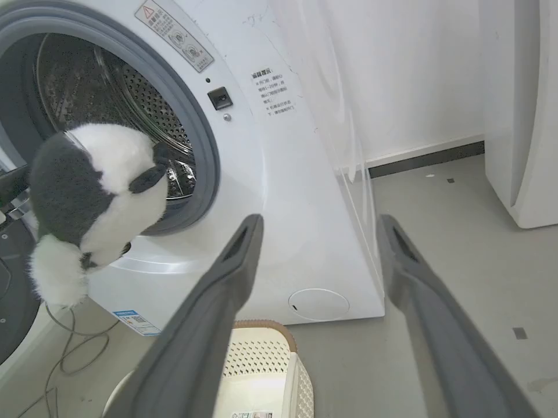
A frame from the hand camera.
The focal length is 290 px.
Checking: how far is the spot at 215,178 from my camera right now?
0.410m.

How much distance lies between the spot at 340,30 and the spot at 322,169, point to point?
0.507m.

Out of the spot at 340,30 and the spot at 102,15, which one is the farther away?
The spot at 340,30.

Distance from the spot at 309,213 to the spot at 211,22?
0.241m.

